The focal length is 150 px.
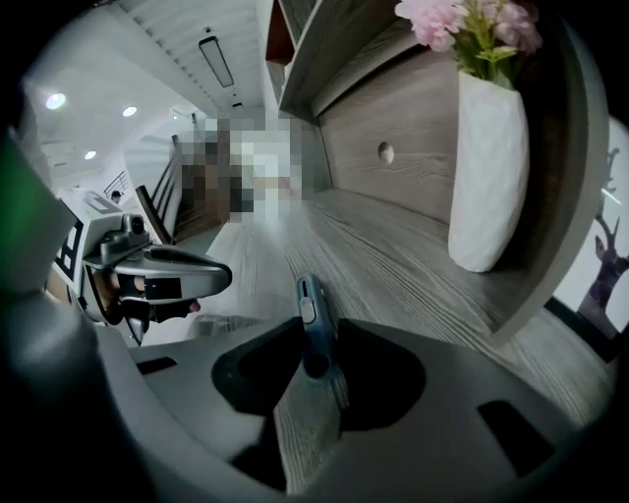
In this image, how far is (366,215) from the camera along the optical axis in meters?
0.29

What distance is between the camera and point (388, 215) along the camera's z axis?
0.27 meters

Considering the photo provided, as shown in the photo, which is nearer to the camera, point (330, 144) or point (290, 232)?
point (290, 232)

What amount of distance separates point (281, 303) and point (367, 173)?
14.43 inches

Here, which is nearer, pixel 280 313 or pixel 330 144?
pixel 280 313

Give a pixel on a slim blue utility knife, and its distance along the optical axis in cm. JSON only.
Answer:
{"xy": [309, 319], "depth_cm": 11.1}

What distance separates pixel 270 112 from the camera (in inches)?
19.02

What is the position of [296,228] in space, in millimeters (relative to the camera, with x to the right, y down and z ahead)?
(-49, -40, 308)

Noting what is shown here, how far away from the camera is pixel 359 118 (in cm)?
28.1

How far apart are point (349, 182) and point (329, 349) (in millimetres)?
467

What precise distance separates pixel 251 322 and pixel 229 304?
0.05 m

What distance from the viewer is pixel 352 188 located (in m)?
0.45

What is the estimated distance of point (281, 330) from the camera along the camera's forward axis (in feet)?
0.27

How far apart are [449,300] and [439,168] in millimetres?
198

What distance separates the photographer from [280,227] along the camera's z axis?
33.4 centimetres

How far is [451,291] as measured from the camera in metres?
0.11

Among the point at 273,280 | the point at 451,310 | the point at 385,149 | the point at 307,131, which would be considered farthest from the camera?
the point at 307,131

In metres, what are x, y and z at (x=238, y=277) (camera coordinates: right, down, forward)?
(-0.124, 0.046, 0.208)
